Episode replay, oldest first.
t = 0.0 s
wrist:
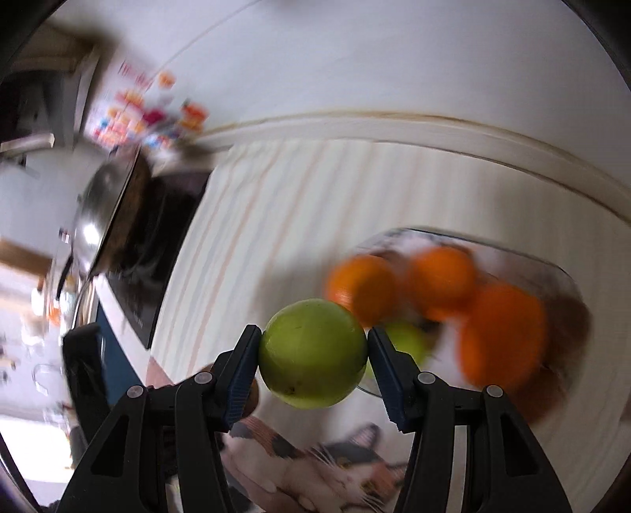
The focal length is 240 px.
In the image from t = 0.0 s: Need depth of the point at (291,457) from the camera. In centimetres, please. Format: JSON {"answer_cm": 23.4}
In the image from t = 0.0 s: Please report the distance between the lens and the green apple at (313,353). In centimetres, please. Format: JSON {"answer_cm": 9.6}
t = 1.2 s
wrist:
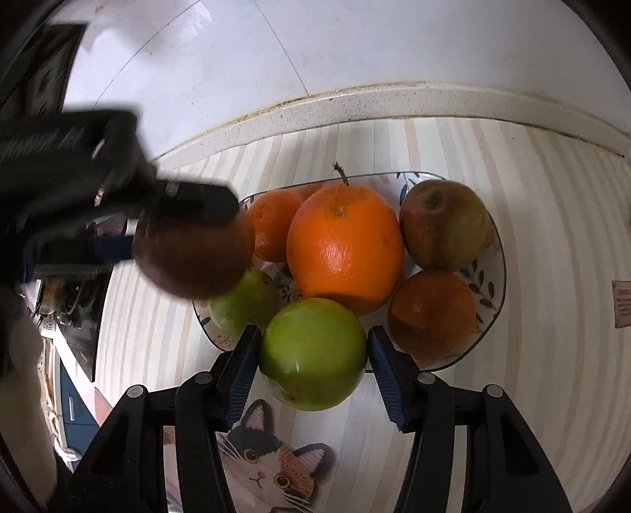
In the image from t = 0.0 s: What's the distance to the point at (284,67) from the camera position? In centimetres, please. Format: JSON {"answer_cm": 21.8}
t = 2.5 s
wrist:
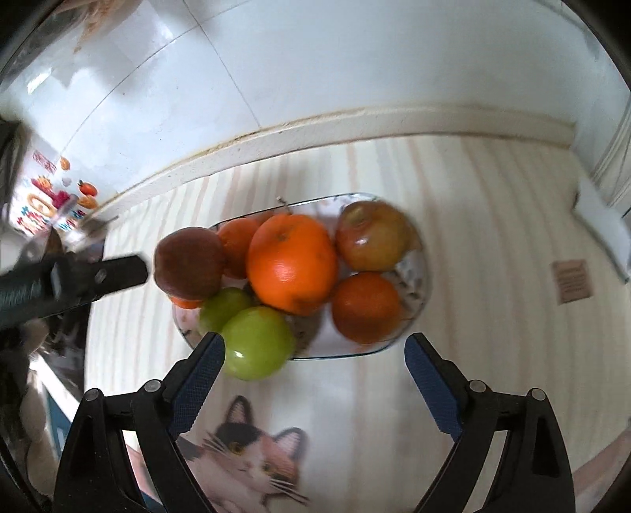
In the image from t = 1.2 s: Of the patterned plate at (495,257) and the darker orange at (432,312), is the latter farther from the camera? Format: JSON {"answer": false}
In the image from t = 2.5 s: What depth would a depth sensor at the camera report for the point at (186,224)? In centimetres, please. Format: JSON {"answer_cm": 34.4}
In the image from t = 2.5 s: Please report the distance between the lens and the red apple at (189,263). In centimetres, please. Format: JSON {"answer_cm": 17.5}
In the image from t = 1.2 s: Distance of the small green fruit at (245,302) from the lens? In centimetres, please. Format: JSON {"answer_cm": 16.0}
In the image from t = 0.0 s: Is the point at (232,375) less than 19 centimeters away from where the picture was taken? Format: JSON {"answer": true}
